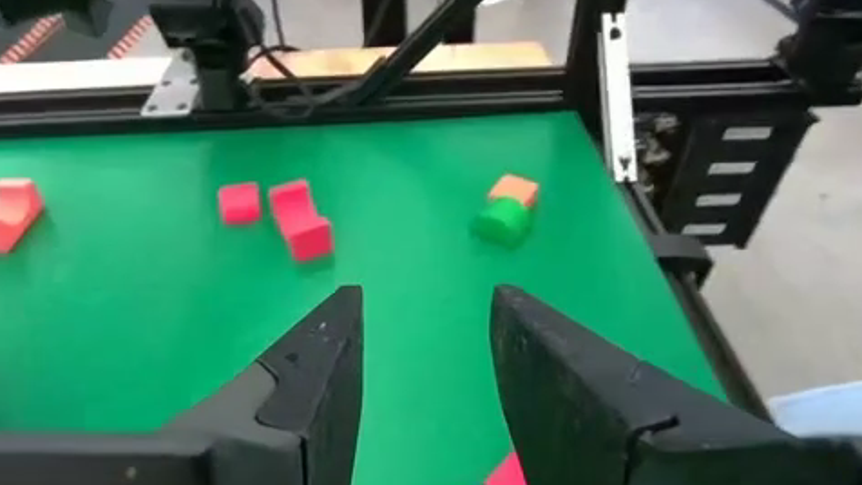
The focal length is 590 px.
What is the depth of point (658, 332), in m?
0.389
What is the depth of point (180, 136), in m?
0.603
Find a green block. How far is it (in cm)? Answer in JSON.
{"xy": [502, 221], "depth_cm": 44.5}
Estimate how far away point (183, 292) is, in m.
0.440
